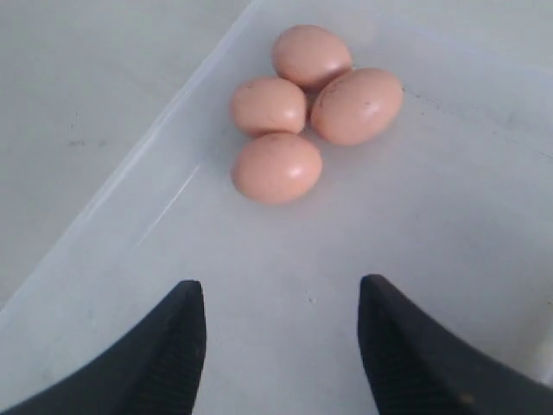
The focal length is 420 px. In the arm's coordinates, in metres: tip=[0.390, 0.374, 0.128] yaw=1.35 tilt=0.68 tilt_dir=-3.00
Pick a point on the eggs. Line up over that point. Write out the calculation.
Eggs: at (277, 167)
Going straight down, the gripper lands at: (340, 311)
Gap right in the picture ≈ -0.030 m
Gap up in the picture ≈ 0.082 m
Picture right, in the arm's axes = (cos(yaw), sin(yaw)) = (cos(1.35), sin(1.35)) = (0.219, 0.976)
Picture up, in the arm's axes = (-sin(yaw), cos(yaw)) = (-0.976, 0.219)
Move = gap right × picture right + gap up × picture up = -0.030 × (0.219, 0.976) + 0.082 × (-0.976, 0.219) = (-0.087, -0.011) m
Goal = tip + move = (0.390, 0.374) + (-0.087, -0.011) = (0.303, 0.363) m
Distance to move = √((-0.087)² + (-0.011)²) = 0.088 m
Lined up already (within 0.02 m)? 0.088 ≥ 0.02, so no
